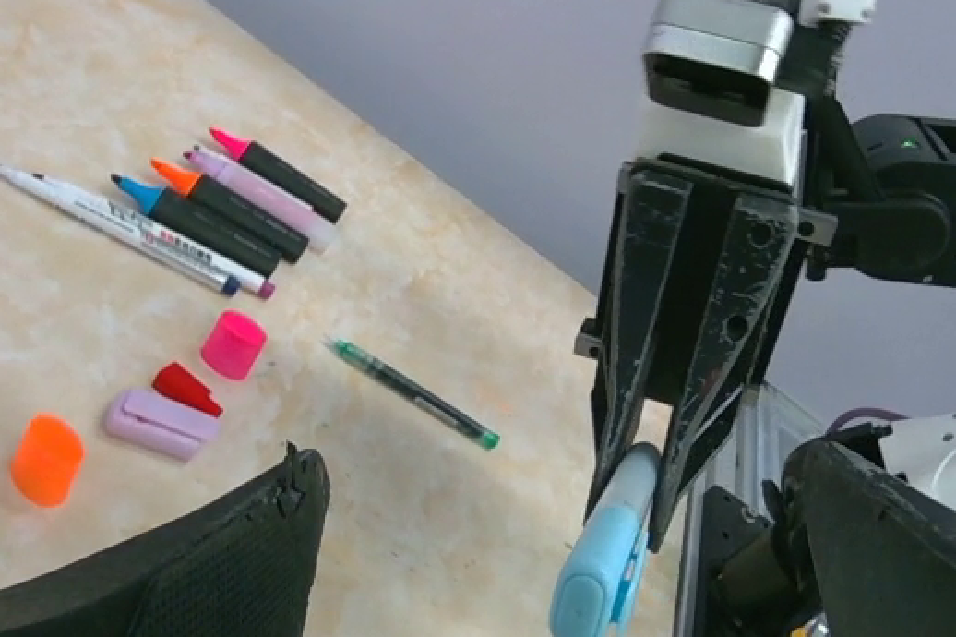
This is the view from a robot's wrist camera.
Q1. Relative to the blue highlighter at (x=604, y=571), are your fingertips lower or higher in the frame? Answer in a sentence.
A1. In the frame, the fingertips appear higher than the blue highlighter at (x=604, y=571).

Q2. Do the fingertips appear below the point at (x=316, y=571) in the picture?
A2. No.

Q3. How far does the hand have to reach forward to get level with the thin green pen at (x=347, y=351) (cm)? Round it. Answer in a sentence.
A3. That'd be 23 cm.

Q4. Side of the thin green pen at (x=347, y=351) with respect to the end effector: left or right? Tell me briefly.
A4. Looks like left.

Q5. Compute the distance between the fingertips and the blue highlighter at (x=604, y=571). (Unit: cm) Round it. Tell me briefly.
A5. About 5 cm straight-line.

